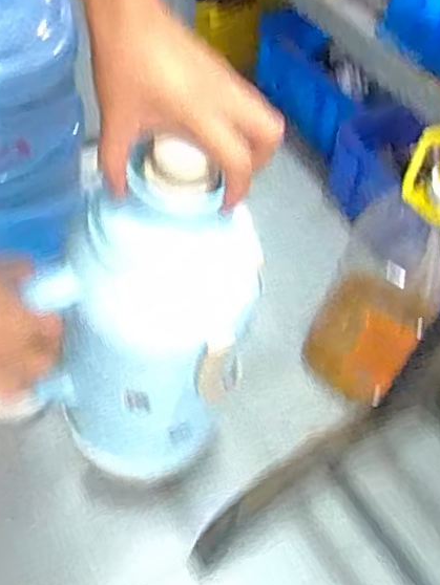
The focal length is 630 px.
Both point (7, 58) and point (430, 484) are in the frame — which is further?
point (430, 484)

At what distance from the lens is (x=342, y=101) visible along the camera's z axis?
2.824ft

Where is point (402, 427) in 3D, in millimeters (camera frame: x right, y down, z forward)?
(213, 156, 747)

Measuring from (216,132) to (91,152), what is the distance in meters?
0.481

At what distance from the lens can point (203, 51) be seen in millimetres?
341

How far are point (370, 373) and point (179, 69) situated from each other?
505 millimetres

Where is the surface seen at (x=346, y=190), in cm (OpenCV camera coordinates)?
(18.5, -15.3, 93.0)

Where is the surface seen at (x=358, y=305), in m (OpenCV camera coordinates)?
(0.163, 0.014, 0.746)

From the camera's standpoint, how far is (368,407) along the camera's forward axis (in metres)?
0.772

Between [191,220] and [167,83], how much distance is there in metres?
0.079

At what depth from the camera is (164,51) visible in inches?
13.06

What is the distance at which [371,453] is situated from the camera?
2.492 ft

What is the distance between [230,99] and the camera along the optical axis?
0.344 metres

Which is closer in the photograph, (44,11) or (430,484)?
(44,11)

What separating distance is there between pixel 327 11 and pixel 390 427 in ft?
1.778

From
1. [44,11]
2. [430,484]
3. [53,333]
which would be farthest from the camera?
[430,484]

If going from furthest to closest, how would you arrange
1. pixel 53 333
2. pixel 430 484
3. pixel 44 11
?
pixel 430 484, pixel 44 11, pixel 53 333

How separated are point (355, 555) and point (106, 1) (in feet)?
2.054

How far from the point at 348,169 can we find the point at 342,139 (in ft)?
0.143

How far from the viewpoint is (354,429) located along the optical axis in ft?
2.539

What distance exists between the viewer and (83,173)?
2.603 feet

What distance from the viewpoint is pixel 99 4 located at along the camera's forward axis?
0.322 meters
